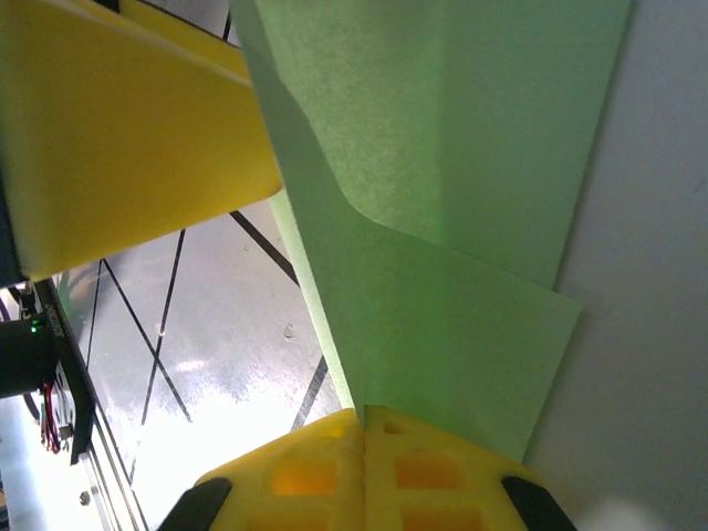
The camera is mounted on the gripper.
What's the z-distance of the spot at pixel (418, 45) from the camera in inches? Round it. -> 4 inches
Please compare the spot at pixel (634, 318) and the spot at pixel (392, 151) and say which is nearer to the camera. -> The spot at pixel (634, 318)
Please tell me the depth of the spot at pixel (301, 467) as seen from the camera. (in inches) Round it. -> 3 inches
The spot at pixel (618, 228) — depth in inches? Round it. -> 3 inches
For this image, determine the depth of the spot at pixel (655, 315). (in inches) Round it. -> 3 inches
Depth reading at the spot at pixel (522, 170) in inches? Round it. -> 3 inches
